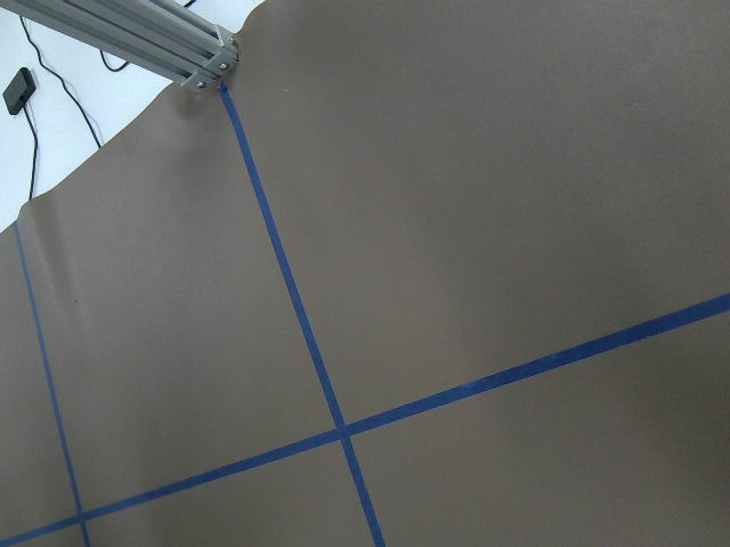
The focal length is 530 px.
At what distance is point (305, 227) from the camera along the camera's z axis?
0.487 m

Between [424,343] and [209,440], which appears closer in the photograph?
[424,343]

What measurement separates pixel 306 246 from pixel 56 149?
607 mm

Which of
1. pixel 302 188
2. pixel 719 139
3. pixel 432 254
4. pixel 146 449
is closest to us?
pixel 719 139

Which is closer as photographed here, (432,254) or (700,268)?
(700,268)

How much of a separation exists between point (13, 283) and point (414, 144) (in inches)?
23.85

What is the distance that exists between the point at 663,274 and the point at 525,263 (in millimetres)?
90

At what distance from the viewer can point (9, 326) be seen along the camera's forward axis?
720mm

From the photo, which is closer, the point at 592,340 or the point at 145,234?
the point at 592,340

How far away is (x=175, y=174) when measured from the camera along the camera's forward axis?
0.570 metres

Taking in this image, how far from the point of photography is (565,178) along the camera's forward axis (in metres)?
0.379

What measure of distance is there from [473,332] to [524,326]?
0.038 m

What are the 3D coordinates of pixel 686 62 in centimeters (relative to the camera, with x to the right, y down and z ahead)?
(21.1, -13.8, 34.4)

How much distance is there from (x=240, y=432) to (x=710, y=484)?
0.390m

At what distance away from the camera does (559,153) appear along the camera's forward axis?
14.99 inches

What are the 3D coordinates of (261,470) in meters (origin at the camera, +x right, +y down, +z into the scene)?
(-0.099, 0.191, 0.505)

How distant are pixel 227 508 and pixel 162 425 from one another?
0.387 feet

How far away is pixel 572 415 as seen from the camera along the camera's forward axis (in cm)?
37.3

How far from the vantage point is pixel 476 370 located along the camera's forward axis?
0.407 metres

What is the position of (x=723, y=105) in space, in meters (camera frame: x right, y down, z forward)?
(0.228, -0.106, 0.333)

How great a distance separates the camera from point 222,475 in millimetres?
528

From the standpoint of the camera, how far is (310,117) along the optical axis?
1.594 ft

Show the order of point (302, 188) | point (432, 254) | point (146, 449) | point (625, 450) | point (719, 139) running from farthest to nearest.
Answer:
point (146, 449) → point (302, 188) → point (432, 254) → point (625, 450) → point (719, 139)
